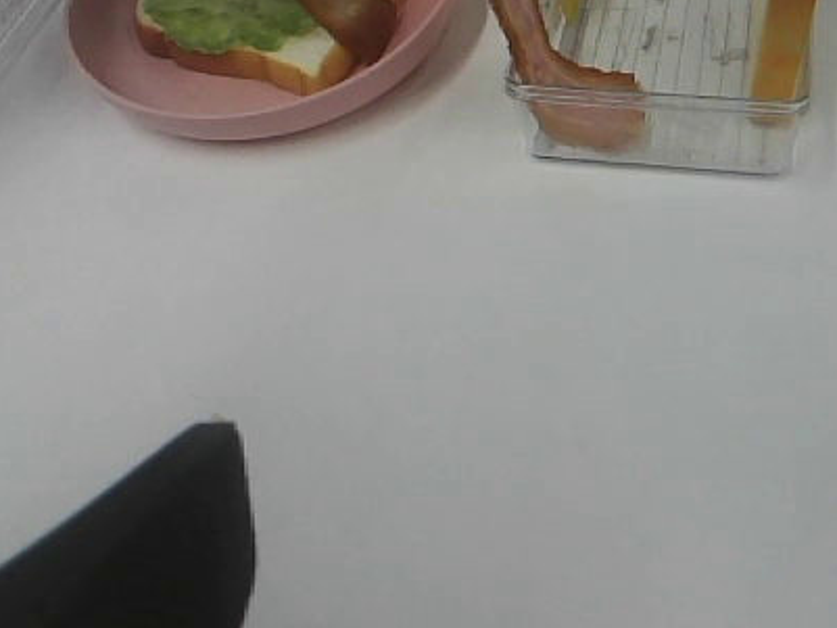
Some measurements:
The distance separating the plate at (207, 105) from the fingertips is 44.7 cm.
